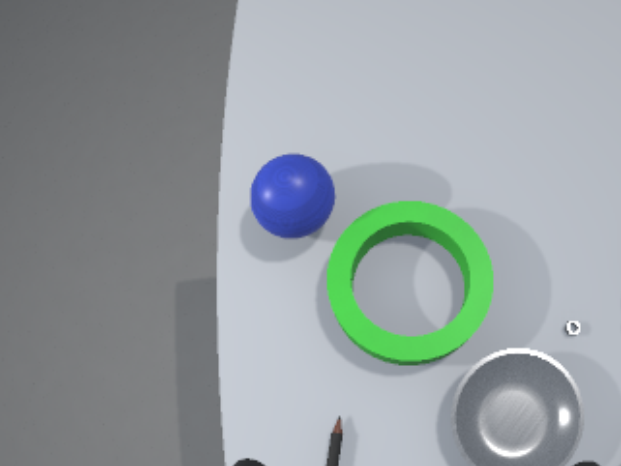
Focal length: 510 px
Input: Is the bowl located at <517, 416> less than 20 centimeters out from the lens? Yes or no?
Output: No.
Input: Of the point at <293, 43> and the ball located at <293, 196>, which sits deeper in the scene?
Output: That would be the point at <293, 43>.
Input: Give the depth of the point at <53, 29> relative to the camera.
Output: The point at <53, 29> sits about 189.9 centimeters away.
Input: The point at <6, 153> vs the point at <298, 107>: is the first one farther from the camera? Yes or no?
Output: Yes.
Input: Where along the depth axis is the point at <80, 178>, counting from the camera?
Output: The camera is 155.9 centimeters from the point at <80, 178>.
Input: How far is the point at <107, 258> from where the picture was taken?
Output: About 143.2 centimeters.
